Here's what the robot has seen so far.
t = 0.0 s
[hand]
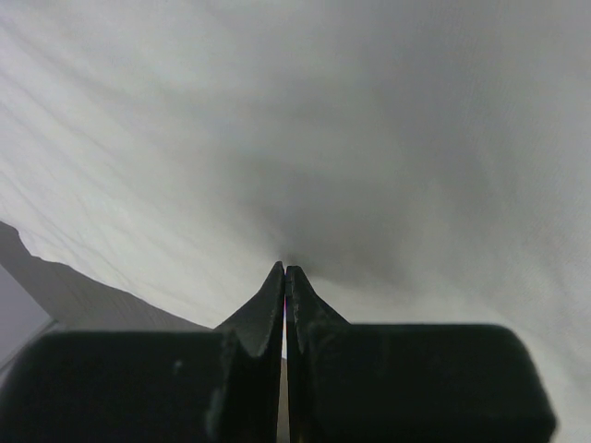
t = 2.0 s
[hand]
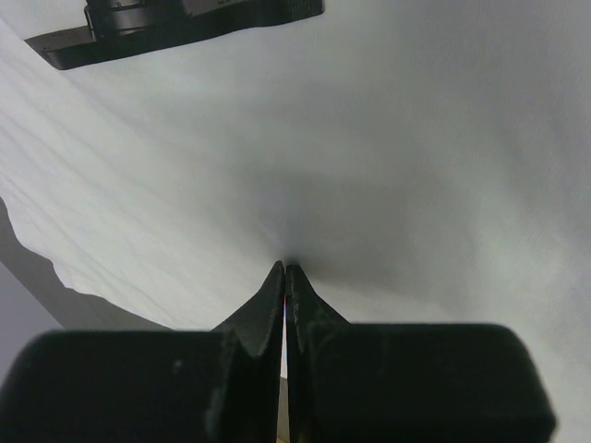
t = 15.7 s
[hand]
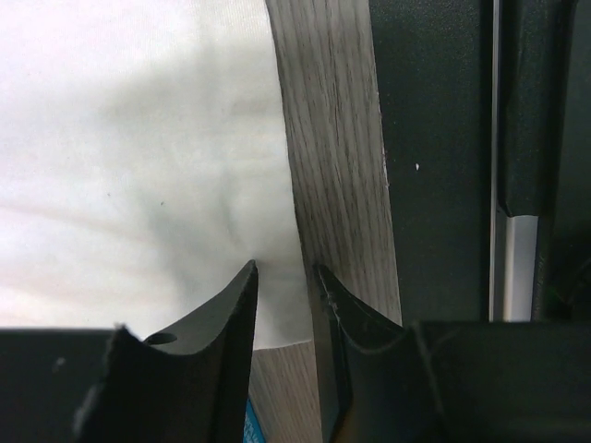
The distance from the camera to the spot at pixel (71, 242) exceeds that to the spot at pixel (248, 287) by 0.033 metres.
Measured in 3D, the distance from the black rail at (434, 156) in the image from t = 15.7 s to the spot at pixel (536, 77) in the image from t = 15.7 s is 0.041 metres.
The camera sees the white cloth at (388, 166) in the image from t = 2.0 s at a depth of 0.098 metres.
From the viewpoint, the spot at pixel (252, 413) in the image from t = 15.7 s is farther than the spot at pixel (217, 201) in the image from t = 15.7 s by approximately 0.055 metres.
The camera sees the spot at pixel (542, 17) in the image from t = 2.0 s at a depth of 0.063 metres.
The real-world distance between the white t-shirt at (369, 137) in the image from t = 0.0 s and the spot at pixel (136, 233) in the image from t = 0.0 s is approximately 0.158 metres.
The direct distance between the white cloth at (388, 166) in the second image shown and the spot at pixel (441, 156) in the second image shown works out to 0.014 metres.
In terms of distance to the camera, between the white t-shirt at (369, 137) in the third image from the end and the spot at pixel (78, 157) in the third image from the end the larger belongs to the spot at pixel (78, 157) in the third image from the end.
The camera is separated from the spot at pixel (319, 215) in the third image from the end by 0.128 metres.
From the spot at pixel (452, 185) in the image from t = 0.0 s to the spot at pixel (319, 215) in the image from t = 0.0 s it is 0.046 metres.
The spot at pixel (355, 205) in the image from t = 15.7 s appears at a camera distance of 0.138 metres.
